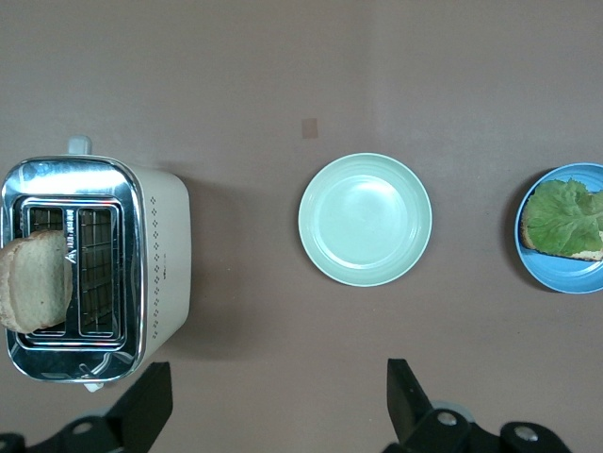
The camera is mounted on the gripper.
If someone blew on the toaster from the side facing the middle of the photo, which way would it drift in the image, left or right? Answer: Left
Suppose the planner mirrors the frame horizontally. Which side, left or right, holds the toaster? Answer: Right
